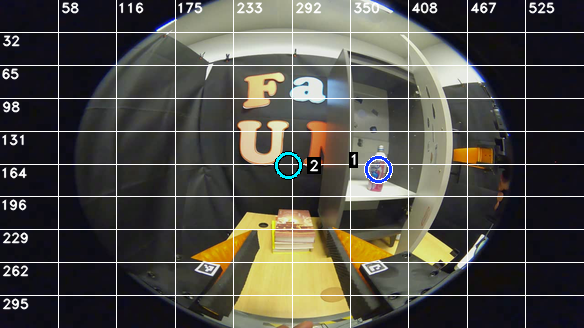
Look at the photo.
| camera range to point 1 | 0.52 meters |
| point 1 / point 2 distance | 0.56 meters |
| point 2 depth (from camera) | 0.94 meters |
